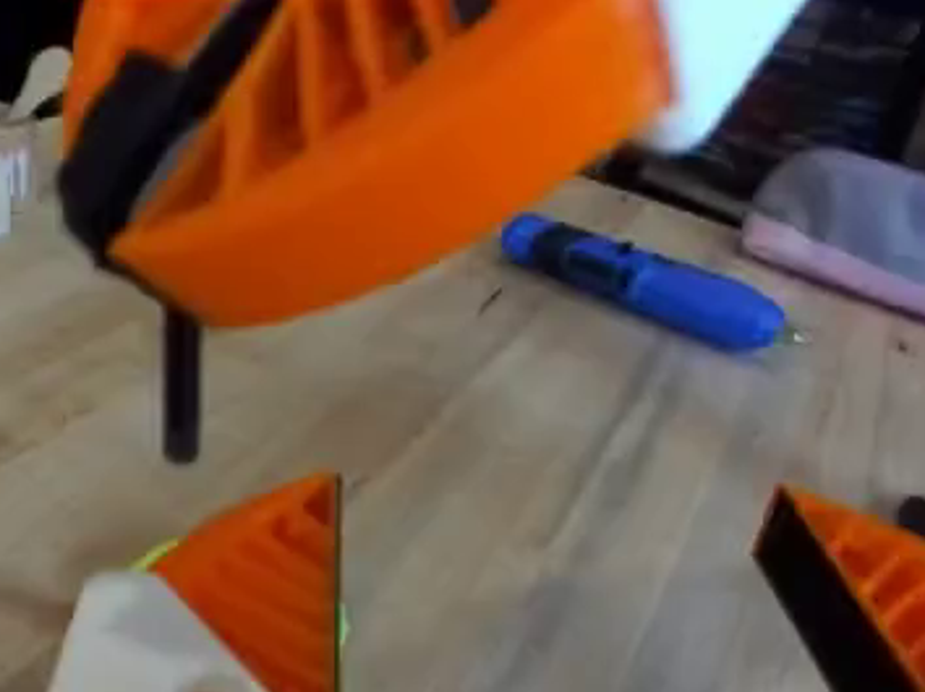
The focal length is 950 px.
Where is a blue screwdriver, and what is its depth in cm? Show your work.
Position in the image: (646, 275)
Endpoints: (631, 314), (653, 250)
Apparent size = sqrt((653 - 631)**2 + (314 - 250)**2) = 68 px
True size ~ 4.8 cm
Depth = focal length * true size / apparent size = 950 * 4.8 / 68 = 67.1 cm
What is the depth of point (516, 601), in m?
0.429
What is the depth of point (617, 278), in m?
0.690
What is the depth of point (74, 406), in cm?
49.2
